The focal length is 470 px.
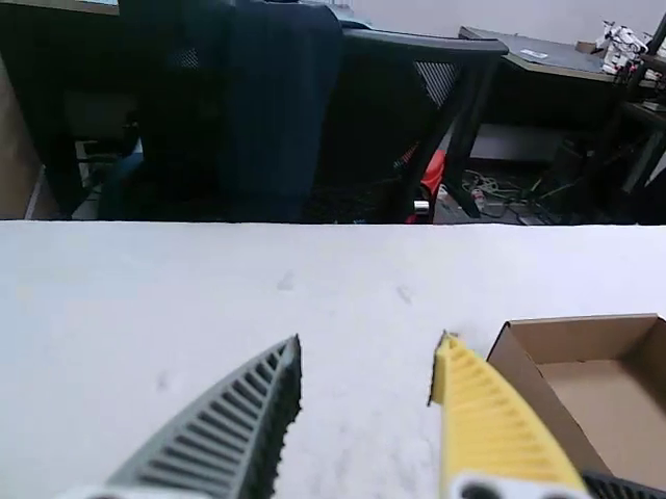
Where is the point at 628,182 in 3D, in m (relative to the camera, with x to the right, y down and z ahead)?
(1.194, -0.288, 1.920)

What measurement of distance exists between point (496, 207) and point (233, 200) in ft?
5.605

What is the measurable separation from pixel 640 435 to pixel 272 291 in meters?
0.330

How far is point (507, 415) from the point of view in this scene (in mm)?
90

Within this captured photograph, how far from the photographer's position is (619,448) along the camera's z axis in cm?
36.9

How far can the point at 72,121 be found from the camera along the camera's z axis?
1.566 metres

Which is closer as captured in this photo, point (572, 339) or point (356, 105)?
point (572, 339)

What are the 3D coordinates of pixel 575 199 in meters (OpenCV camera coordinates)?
(1.067, -0.239, 2.089)

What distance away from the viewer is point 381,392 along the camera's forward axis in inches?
13.94

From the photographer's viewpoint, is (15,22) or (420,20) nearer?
(15,22)

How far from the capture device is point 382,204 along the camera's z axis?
0.911 m

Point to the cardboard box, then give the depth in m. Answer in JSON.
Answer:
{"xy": [582, 386], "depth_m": 0.414}

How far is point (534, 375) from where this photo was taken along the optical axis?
0.345 meters

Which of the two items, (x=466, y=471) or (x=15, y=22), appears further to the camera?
(x=15, y=22)

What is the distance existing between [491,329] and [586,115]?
91.39 inches

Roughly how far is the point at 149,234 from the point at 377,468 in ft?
1.049

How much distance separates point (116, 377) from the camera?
0.334m

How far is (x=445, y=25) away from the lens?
2.159 meters
